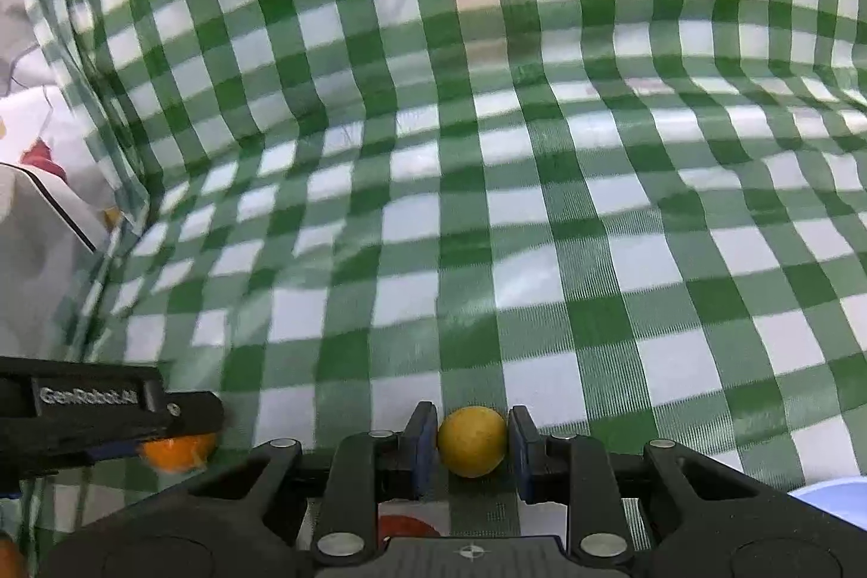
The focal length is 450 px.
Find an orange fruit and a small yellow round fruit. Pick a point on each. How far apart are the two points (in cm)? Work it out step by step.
Orange fruit: pixel (176, 451), depth ≈ 15.4 cm
Small yellow round fruit: pixel (471, 440), depth ≈ 13.0 cm
Difference across the image ≈ 12.9 cm
Depth difference = 15.4 − 13.0 = 2.4 cm
Total distance = √(difference across the image² + depth difference²) = √(12.9² + 2.4²) = 13.1 cm
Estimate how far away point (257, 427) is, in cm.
19.5
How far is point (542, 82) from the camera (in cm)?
32.0
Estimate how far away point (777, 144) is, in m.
0.247
